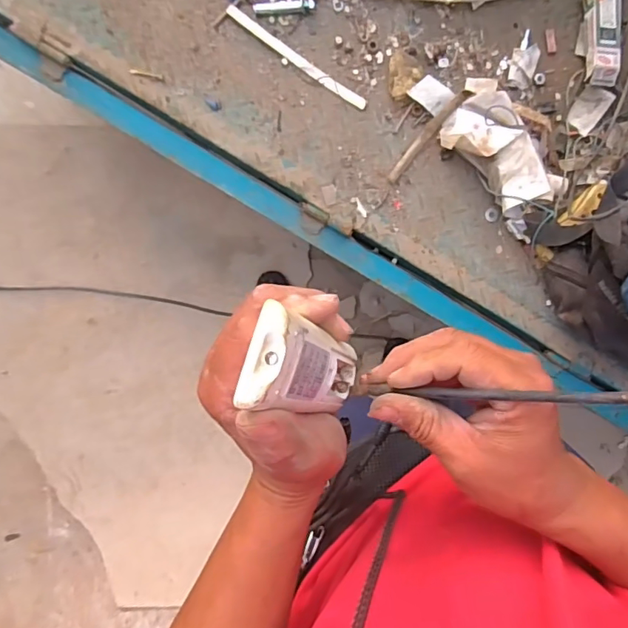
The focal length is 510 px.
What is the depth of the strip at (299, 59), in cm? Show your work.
Endpoints: (225, 9), (364, 109)
Real span ≈ 26.0 cm
Span in pixels = √((364 − 225)² + (109 − 9)²) = 171 px
Distance from the camera = focal length × real span ÷ span in pixels = 510 × 26.0 ÷ 171 = 77.5 cm
